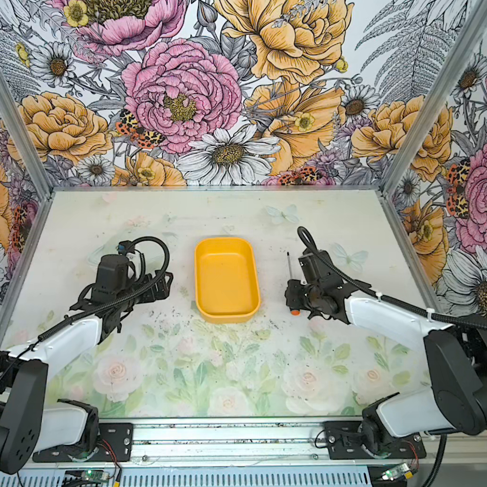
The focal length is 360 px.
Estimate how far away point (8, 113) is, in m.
1.015
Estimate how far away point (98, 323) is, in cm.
62.5
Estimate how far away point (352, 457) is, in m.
0.734
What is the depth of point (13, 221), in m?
1.078
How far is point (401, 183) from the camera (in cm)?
121.2
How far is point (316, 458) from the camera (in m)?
0.735
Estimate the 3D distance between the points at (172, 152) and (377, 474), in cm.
96.9
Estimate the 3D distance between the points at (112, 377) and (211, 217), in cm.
55.4
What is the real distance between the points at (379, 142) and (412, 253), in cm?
36.7
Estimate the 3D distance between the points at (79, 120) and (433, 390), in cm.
104.5
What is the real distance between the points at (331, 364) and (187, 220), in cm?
58.3
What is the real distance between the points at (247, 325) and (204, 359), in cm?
14.1
